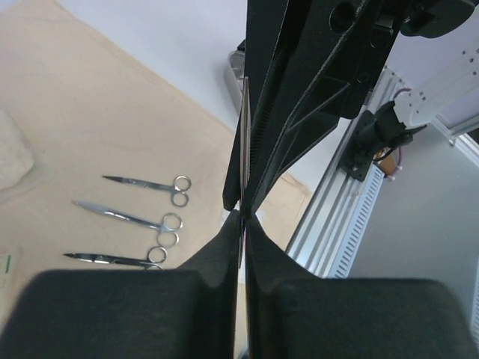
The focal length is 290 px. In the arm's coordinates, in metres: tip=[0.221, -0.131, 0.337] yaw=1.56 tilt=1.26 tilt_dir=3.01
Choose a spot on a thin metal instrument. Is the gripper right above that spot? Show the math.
Thin metal instrument: at (148, 263)
Spot straight below the gripper: (242, 221)
Offset right in the image: about -0.022 m
Offset up in the image: about 0.007 m (measured in the arm's xy plane; from this camera angle, the point appears below the landing spot)
Image right, in the arm's axes = (cos(yaw), sin(yaw)) = (cos(1.56), sin(1.56)) = (0.011, 1.000)
Image up, in the arm's axes = (-sin(yaw), cos(yaw)) = (-1.000, 0.011)
Move = offset right * image right + offset up * image up = -0.022 * (0.011, 1.000) + 0.007 * (-1.000, 0.011) = (-0.007, -0.022) m
New position = tip + move = (0.221, -0.131) + (-0.007, -0.022) = (0.214, -0.153) m
Length of the move = sqrt((-0.007)^2 + (-0.022)^2) = 0.023 m
Lined up (within 0.02 m)? 0.023 >= 0.02, so no
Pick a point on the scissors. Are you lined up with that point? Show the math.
Scissors: at (180, 198)
Spot straight below the gripper: (242, 221)
Offset right in the image: about 0.016 m (measured in the arm's xy plane; from this camera angle, the point appears left of the landing spot)
Offset up in the image: about 0.112 m
Image right, in the arm's axes = (cos(yaw), sin(yaw)) = (cos(1.56), sin(1.56)) = (0.011, 1.000)
Image up, in the arm's axes = (-sin(yaw), cos(yaw)) = (-1.000, 0.011)
Move = offset right * image right + offset up * image up = 0.016 * (0.011, 1.000) + 0.112 * (-1.000, 0.011) = (-0.112, 0.017) m
New position = tip + move = (0.221, -0.131) + (-0.112, 0.017) = (0.109, -0.114) m
Length of the move = sqrt((-0.112)^2 + 0.017^2) = 0.113 m
Lined up (within 0.02 m)? 0.113 >= 0.02, so no
